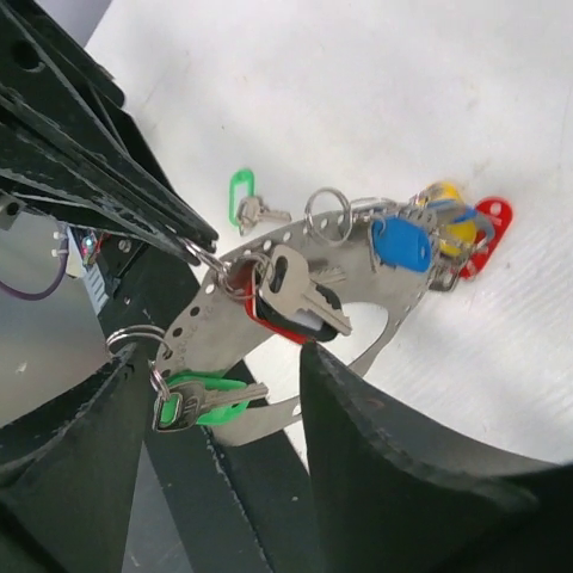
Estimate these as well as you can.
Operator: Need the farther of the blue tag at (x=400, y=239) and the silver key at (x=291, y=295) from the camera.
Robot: the blue tag
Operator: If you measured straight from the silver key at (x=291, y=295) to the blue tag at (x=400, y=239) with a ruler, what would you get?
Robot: around 6.7cm
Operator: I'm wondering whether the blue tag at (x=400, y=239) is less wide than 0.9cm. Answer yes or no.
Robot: no
